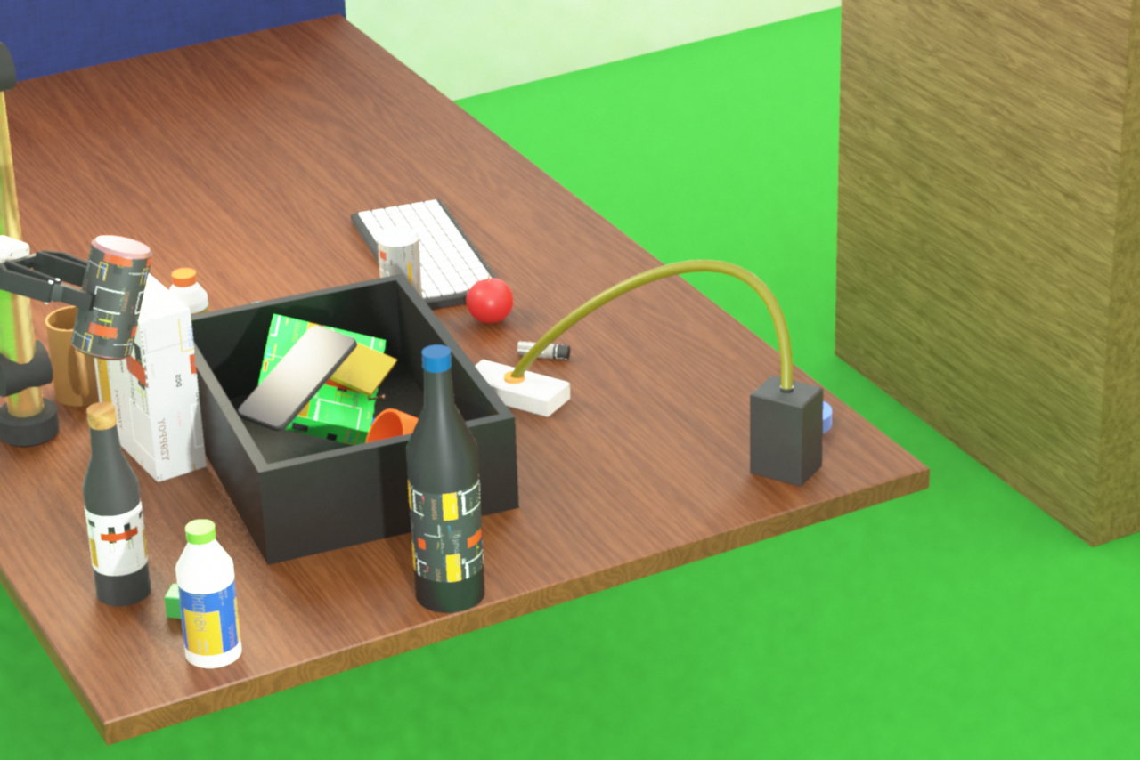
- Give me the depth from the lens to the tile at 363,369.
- It's about 3.32 m away.
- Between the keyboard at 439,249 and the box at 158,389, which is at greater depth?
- The keyboard.
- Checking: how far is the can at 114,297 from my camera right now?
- I'd estimate 2.98 m.
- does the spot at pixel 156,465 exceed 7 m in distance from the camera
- no
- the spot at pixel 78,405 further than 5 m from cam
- no
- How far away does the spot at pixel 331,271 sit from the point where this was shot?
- Around 3.77 m.
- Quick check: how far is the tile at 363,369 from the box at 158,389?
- That's roughly 0.25 m.
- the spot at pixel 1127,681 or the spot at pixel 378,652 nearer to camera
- The spot at pixel 378,652 is closer.
